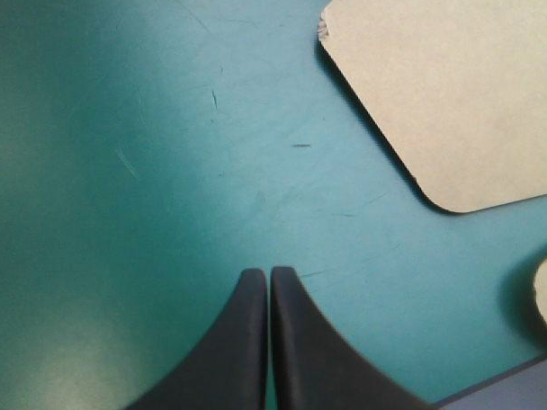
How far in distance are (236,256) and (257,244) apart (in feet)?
0.038

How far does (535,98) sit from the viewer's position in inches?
8.71

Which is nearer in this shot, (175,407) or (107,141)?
(175,407)

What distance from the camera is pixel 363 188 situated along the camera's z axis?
0.214 meters

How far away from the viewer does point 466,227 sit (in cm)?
21.0

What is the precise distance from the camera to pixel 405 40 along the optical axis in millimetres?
229

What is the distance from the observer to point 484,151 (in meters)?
0.216

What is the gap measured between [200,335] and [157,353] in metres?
0.020

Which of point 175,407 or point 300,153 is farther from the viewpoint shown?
point 300,153

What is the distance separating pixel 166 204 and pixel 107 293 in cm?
4.8

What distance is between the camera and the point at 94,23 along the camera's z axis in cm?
23.3

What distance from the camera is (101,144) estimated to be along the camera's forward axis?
8.61 inches

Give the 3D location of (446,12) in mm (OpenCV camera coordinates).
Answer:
(91, -101, 232)

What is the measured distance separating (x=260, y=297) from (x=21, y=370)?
0.154 meters

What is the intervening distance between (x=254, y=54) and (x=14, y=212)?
0.141 metres

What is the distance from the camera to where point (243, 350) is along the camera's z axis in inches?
3.11

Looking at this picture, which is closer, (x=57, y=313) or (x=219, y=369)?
(x=219, y=369)

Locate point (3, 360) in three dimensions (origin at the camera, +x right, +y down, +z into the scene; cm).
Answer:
(-11.8, 6.8, 19.7)

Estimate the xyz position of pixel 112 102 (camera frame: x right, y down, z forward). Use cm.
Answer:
(-8.2, -5.3, 22.4)

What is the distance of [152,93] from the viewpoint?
0.737 feet
